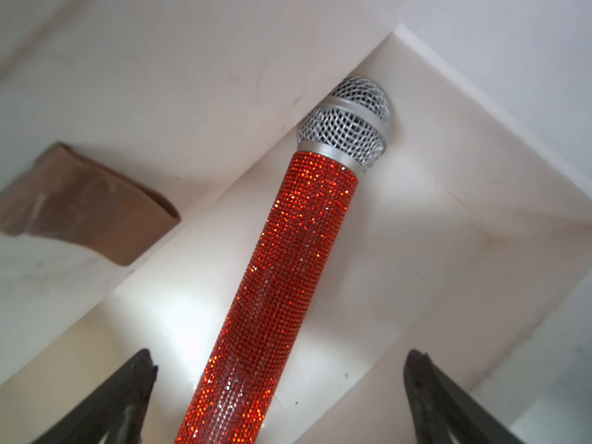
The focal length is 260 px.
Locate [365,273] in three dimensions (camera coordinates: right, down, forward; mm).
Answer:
(45, 31, 174)

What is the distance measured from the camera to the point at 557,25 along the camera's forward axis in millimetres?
193

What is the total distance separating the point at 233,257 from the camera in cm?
17.7

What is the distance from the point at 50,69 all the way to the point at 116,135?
0.018 m

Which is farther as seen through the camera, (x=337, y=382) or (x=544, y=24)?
(x=544, y=24)

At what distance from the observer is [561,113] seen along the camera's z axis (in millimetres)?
184

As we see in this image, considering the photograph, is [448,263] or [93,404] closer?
[93,404]

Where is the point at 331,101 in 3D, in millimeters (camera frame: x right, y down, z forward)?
(17, -57, 132)

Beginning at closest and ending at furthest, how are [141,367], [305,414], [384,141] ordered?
[141,367] → [384,141] → [305,414]

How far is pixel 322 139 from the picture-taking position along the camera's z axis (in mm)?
136

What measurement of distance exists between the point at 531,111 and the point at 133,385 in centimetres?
26.0

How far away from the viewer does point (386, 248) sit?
17.5 cm

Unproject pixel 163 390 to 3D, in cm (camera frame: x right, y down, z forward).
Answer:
(-8.8, 10.4, 16.8)

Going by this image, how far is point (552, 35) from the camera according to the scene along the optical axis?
19.2 cm

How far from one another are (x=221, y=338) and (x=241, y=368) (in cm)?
1.7

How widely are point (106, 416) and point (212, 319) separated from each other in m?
0.106

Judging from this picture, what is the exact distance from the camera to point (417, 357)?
9.3cm

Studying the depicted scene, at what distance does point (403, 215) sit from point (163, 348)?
181 millimetres

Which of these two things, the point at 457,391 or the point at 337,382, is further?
the point at 337,382

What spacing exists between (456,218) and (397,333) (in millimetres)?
78

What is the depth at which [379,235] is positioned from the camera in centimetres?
17.6

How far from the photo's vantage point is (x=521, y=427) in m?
0.161

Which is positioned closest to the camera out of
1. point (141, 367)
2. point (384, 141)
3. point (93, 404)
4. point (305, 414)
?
point (93, 404)
